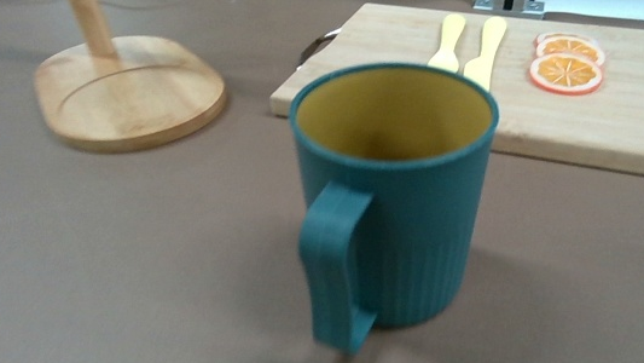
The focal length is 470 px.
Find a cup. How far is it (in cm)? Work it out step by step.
Location: (394, 136)
Edges: (390, 62), (409, 324)
Size in the image = sqrt((409 - 390)^2 + (324 - 62)^2) = 263 px
True size ≈ 12.1 cm
Distance = focal length * true size / size in the image = 470 * 12.1 / 263 = 21.6 cm
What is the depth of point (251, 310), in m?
0.23
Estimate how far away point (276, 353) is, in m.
0.21
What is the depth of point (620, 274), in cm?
24.7
